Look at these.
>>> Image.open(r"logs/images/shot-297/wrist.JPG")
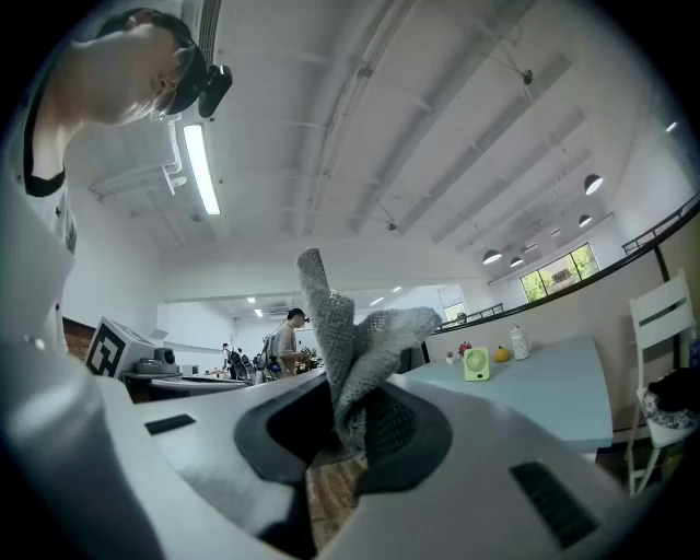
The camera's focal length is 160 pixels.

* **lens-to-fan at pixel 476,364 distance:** 64 centimetres
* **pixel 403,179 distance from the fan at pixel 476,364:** 328 centimetres
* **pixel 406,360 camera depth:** 142 centimetres
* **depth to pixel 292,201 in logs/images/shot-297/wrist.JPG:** 260 centimetres
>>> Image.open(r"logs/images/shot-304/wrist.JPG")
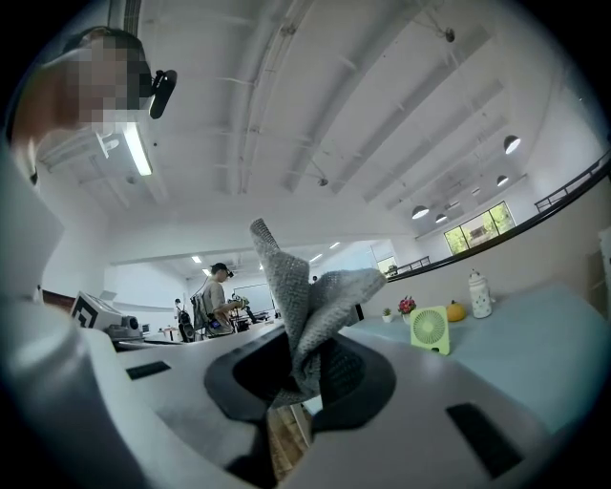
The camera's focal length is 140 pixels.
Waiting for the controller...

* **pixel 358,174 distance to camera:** 354 centimetres
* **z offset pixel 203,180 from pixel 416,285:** 158 centimetres
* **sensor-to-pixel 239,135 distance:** 164 centimetres
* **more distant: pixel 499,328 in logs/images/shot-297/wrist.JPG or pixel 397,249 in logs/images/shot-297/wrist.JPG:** pixel 397,249 in logs/images/shot-297/wrist.JPG
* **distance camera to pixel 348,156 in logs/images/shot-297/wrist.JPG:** 216 centimetres
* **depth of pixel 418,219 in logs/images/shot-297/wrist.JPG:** 379 centimetres
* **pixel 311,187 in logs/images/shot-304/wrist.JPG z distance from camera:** 354 centimetres
